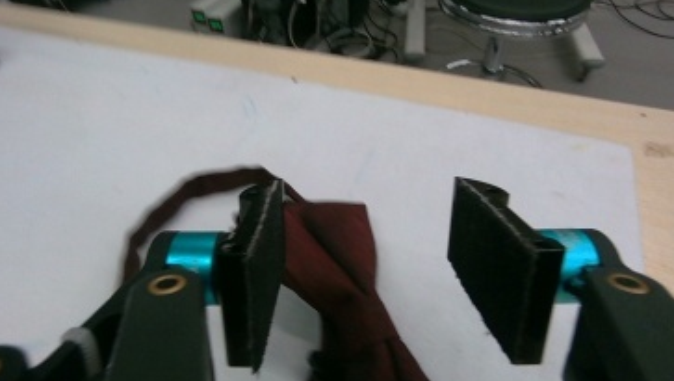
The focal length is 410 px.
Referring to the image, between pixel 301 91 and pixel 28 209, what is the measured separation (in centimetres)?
16.3

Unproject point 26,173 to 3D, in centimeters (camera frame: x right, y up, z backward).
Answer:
(-17.2, 0.9, -21.7)

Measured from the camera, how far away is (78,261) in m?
0.176

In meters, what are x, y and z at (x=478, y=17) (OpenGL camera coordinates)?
(0.294, 0.360, -0.851)

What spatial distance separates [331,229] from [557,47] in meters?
1.845

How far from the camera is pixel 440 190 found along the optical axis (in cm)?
19.7

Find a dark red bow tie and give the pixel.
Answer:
(342, 289)

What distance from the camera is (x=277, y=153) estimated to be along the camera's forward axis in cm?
21.9

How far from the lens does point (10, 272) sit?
173 millimetres

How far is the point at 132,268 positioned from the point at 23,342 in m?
0.046

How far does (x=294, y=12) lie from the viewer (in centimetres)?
149.5

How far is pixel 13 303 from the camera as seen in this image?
0.533 ft

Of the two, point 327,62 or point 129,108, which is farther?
point 327,62

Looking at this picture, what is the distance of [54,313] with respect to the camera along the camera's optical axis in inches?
6.24

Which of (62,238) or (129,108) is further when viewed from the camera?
(129,108)

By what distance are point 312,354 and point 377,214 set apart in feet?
0.235

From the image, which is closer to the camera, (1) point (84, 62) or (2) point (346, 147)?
(2) point (346, 147)

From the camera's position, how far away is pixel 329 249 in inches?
5.95
